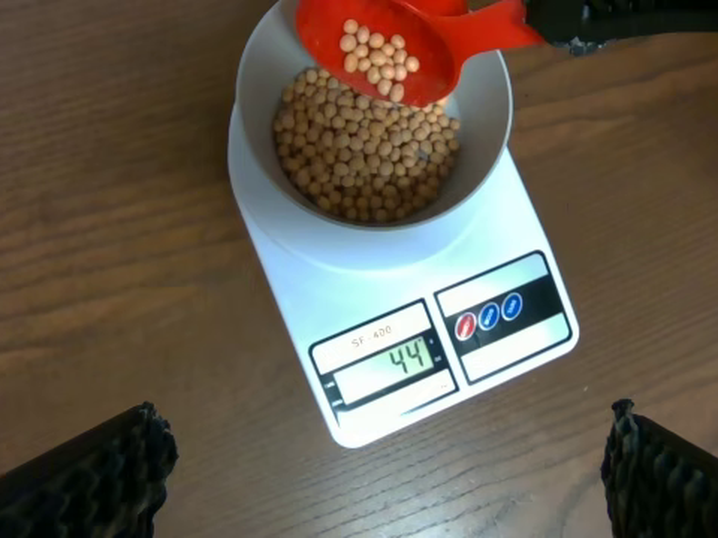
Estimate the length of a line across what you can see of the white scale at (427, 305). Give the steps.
True span ~ 15.0 cm
Opposite edges: (270, 287), (522, 188)
Span in pixels = sqrt((522 - 270)**2 + (287 - 188)**2) = 271 px
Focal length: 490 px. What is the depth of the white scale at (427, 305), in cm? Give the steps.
Depth = focal length * true span / span in pixels = 490 * 15.0 / 271 = 27.1 cm
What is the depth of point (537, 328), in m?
0.274
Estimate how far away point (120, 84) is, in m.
0.281
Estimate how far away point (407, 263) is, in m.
0.258
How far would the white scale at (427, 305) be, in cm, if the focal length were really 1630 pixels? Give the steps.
Depth = focal length * true span / span in pixels = 1630 * 15.0 / 271 = 90.2 cm
